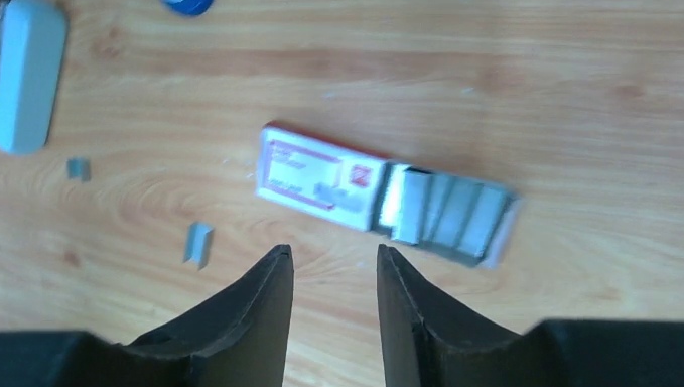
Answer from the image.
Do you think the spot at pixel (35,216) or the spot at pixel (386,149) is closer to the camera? The spot at pixel (386,149)
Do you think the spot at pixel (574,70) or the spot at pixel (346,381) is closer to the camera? The spot at pixel (574,70)
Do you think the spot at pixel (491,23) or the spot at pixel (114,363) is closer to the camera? The spot at pixel (114,363)
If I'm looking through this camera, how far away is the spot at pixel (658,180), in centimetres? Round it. 18 cm
